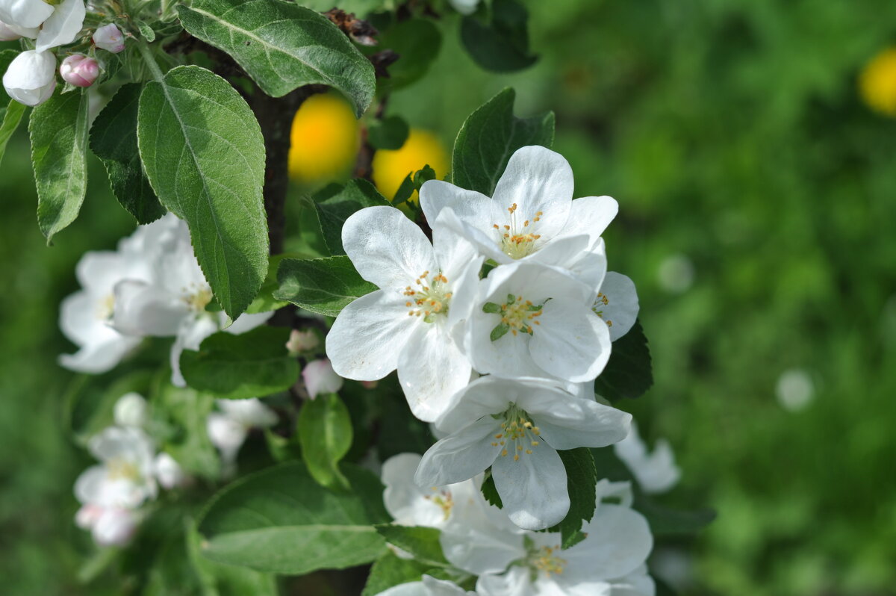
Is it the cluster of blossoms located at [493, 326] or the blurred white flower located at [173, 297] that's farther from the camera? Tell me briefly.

The blurred white flower is the farther one.

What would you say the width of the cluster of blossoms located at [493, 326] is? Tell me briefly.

Roughly 2.6 inches.

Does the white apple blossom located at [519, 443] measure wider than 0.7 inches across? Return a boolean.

True

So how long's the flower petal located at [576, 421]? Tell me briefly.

Probably 0.9 inches.

